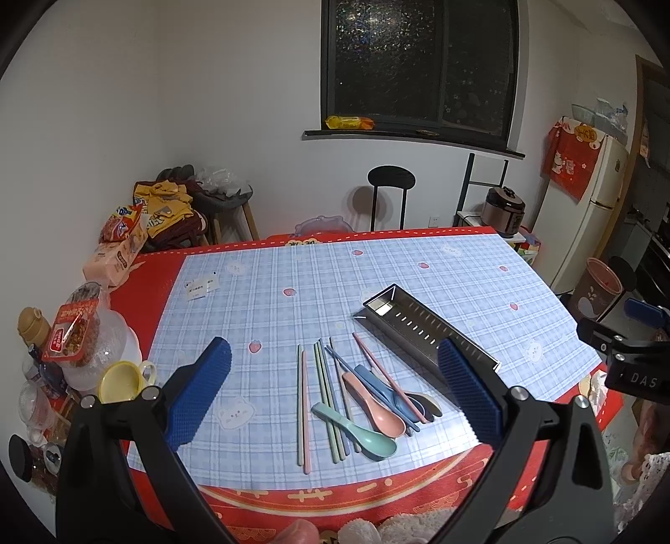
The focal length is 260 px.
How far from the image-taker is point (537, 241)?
5.302 ft

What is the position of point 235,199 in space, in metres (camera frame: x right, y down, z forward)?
(-0.457, -0.319, 1.094)

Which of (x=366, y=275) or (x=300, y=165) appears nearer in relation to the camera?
(x=366, y=275)

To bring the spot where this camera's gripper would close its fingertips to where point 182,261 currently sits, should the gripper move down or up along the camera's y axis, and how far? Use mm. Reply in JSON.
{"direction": "up", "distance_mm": 57}

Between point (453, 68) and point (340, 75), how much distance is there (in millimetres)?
746

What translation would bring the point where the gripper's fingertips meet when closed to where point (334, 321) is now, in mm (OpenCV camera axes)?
(-1, 71, 386)

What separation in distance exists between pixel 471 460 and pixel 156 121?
1.67 metres

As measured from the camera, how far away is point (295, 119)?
3.758 ft

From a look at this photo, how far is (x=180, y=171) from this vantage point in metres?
1.00

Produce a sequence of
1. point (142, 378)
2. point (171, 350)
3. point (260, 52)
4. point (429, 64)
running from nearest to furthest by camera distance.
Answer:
point (142, 378), point (171, 350), point (260, 52), point (429, 64)

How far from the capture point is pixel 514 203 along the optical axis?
122.7cm

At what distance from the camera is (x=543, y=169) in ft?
4.83

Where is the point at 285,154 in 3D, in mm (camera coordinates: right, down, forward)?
(-261, -602, 1249)

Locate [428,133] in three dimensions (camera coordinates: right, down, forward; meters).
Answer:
(0.552, -0.800, 1.301)

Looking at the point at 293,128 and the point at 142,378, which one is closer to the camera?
the point at 142,378

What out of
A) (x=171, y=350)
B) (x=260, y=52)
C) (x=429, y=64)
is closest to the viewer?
(x=171, y=350)

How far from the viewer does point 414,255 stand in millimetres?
696

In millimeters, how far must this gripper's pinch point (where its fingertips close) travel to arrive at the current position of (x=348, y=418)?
303

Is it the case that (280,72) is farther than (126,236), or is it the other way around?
(280,72)

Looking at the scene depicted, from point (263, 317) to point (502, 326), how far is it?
0.54 metres

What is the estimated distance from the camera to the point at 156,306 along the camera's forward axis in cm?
52.1

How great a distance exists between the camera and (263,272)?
0.63 metres

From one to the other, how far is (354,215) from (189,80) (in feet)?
4.12

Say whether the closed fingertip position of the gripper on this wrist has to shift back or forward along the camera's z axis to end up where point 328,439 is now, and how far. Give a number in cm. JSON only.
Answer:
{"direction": "forward", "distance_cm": 19.9}

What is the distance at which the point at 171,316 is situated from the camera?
49.9cm

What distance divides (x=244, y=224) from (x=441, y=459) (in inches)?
56.27

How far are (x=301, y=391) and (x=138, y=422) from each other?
0.38 m
